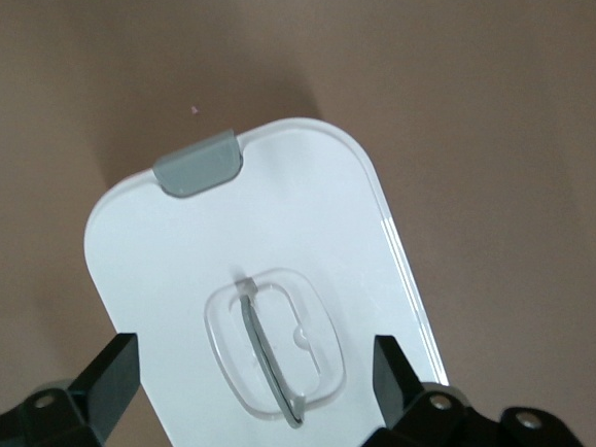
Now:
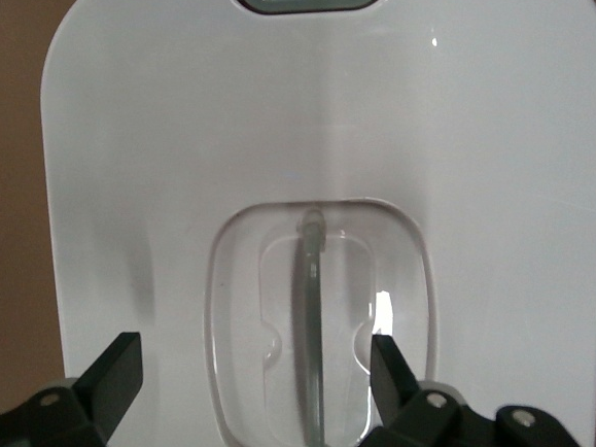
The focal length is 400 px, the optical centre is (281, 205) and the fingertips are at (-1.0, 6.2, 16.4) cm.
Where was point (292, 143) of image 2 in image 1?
[224, 253]
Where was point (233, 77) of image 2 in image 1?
[182, 232]
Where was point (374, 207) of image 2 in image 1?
[278, 270]
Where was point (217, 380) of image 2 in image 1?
[232, 381]
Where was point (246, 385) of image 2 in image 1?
[248, 379]
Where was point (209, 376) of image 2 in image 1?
[227, 381]
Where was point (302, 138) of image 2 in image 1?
[228, 249]
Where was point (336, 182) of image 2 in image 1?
[253, 265]
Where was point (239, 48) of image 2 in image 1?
[180, 217]
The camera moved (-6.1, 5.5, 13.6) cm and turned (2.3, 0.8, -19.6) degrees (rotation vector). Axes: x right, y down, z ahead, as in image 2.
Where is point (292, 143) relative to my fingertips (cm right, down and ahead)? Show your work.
Match in image 1: (224, 253)
Lens distortion: small
Corrected for the turn = (224, 253) rotated by (-2.3, -0.8, 19.6) degrees = (202, 246)
Parallax in y = 246 - 143 = 103 px
Pixels from centre = 246 - 205 = 41 px
Depth = (focal length × move down - pixels from centre × move ahead) / parallax = (400 × 5.5 - 41 × 13.6) / 103 = (2200 - 557.6) / 103 = 1642.4 / 103 = 15.9 cm
Right of the camera = (x - centre x) × depth / focal length = (292 - 281) × 15.9 / 400 = 0.4 cm
Down from the camera = (y - centre y) × depth / focal length = (143 - 205) × 15.9 / 400 = -2.5 cm
From the fingertips = (right, down, depth) - fingertips = (0.4, -2.5, 15.9) - (-1.0, 6.2, 16.4) = (1.4, -8.7, -0.5) cm
Between the fingers? no
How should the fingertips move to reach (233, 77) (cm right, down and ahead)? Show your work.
Match in image 1: (182, 232)
Lens distortion: small
Corrected for the turn = (182, 232) rotated by (-2.3, -0.8, 19.6) degrees = (170, 212)
Parallax in y = 212 - 77 = 135 px
Pixels from centre = 212 - 205 = 7 px
Depth = (focal length × move down - pixels from centre × move ahead) / parallax = (400 × 5.5 - 7 × 13.6) / 135 = (2200 - 95.2) / 135 = 2104.8 / 135 = 15.6 cm
Right of the camera = (x - centre x) × depth / focal length = (233 - 281) × 15.6 / 400 = -1.9 cm
Down from the camera = (y - centre y) × depth / focal length = (77 - 205) × 15.6 / 400 = -5.0 cm
From the fingertips = (right, down, depth) - fingertips = (-1.9, -5.0, 15.6) - (-1.0, 6.2, 16.4) = (-0.9, -11.2, -0.8) cm
Between the fingers? no
